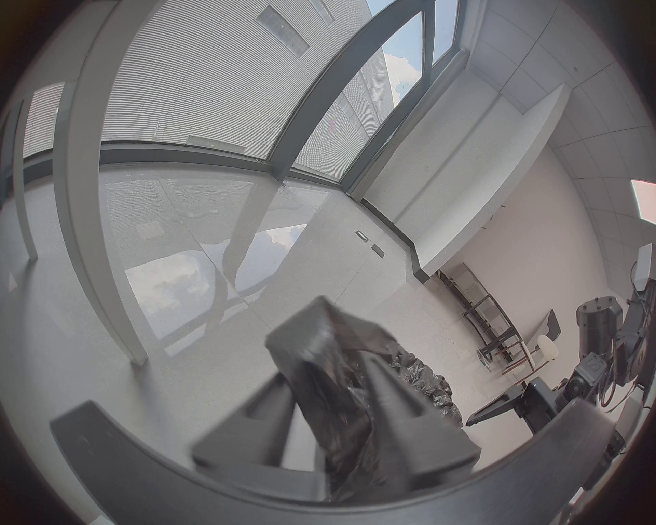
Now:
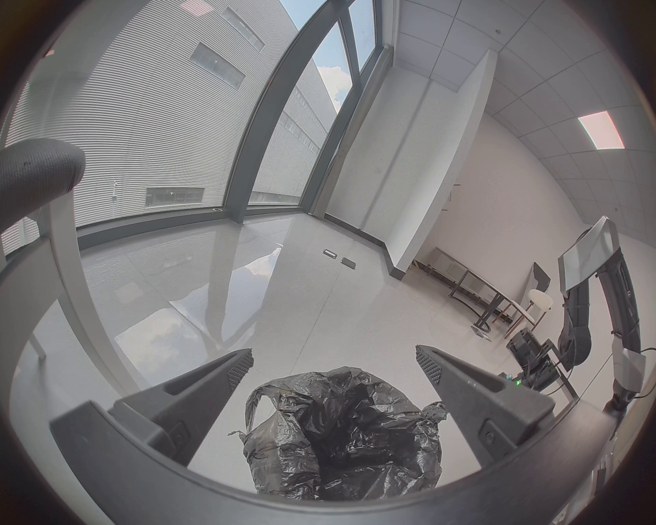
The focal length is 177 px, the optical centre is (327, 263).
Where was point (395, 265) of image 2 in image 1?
[421, 266]
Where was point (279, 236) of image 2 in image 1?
[314, 205]
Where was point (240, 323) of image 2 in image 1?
[263, 275]
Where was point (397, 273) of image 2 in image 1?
[422, 275]
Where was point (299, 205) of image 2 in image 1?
[339, 182]
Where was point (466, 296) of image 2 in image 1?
[477, 321]
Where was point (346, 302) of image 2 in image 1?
[371, 287]
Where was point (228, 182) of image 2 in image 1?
[277, 137]
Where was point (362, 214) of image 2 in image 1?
[399, 208]
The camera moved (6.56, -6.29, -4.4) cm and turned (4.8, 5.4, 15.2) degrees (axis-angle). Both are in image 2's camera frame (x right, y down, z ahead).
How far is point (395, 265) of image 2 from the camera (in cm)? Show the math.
In image 1: (421, 266)
Lens distortion: small
With the camera's turn undone = (421, 266) rotated by (-4.8, -5.4, -15.2) degrees = (400, 259)
Shift in y = 259 − 265 = -6 px, too small to triangulate
Depth ≈ 165.2 cm
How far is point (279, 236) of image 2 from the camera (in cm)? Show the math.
In image 1: (314, 205)
Lens distortion: small
With the camera's turn undone = (314, 205) rotated by (-4.8, -5.4, -15.2) degrees = (285, 228)
Shift in y = 228 − 236 = -8 px, too small to triangulate
Depth ≈ 128.5 cm
